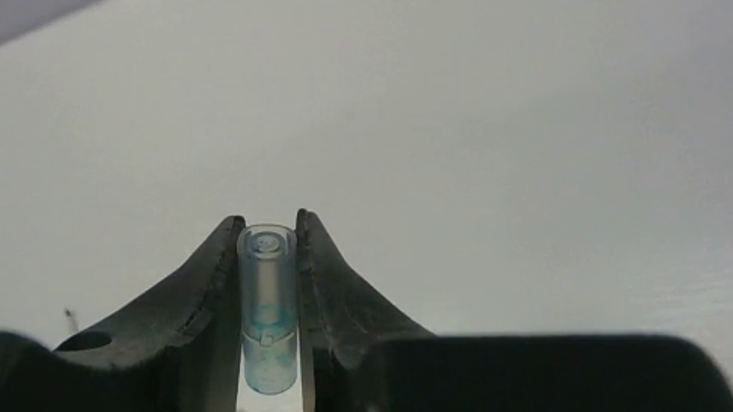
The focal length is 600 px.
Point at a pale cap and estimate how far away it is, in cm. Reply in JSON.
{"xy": [267, 307], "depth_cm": 13.1}
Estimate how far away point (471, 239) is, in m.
0.36
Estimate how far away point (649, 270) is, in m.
0.32
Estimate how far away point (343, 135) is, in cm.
41.9
